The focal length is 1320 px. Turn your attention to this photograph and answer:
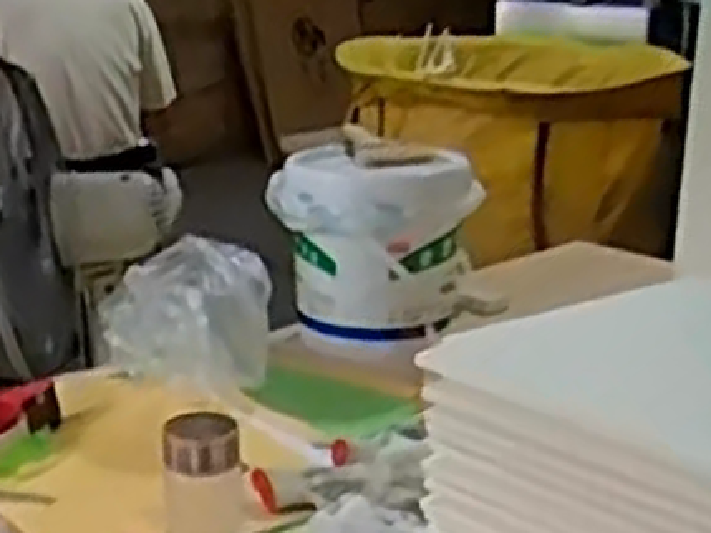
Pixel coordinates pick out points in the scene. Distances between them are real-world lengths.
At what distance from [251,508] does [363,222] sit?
47.1cm

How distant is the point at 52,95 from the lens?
9.001 feet

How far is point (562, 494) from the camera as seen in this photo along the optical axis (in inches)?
28.61

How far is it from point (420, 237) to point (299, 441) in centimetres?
35.6

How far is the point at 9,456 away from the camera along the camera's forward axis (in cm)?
135.2

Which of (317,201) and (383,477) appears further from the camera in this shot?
(317,201)

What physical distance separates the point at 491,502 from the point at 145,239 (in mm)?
998

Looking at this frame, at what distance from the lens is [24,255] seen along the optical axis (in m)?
1.684

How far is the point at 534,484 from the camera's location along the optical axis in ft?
2.429

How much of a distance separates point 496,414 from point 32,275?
1084 mm

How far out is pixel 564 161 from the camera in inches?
109.23

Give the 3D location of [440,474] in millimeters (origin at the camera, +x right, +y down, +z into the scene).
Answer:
(51, 126, 796)

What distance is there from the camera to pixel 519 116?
105.79 inches

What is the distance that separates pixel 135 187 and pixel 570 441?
1051mm

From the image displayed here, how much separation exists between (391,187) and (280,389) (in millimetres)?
386

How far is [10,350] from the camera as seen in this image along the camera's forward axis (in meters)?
1.605

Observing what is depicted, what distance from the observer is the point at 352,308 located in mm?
1705

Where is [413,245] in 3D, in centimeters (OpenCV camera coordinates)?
(7.1, -2.5, 164.9)

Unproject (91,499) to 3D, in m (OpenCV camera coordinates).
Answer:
(-0.264, 0.233, 1.300)
